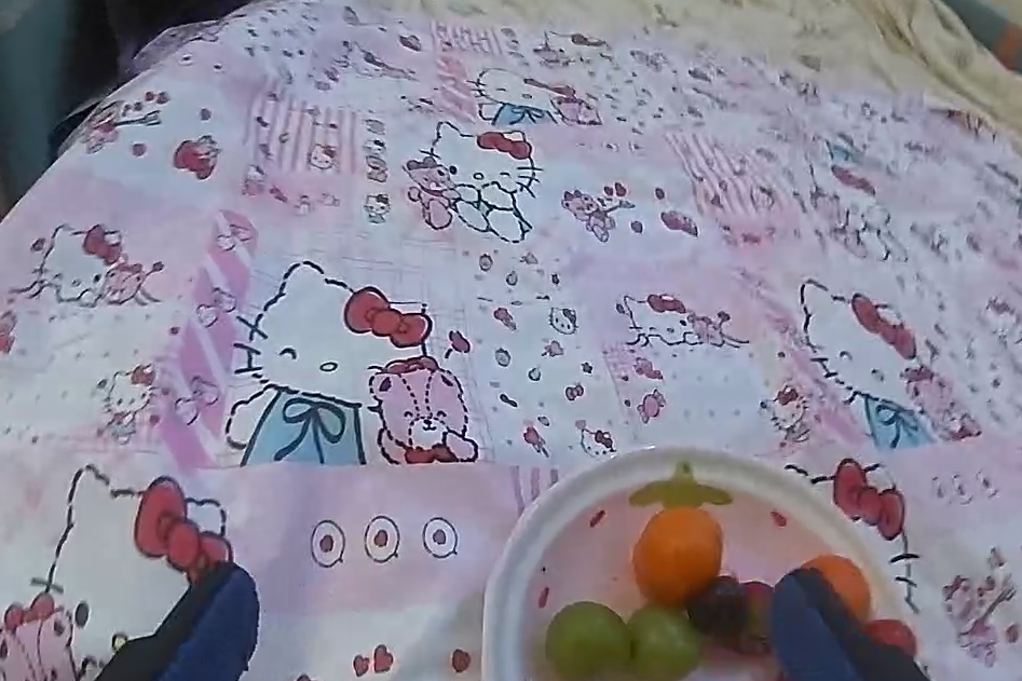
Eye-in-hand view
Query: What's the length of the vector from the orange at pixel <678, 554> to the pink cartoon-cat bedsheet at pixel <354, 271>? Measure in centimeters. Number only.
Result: 22.3
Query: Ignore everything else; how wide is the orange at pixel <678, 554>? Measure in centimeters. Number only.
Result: 3.6
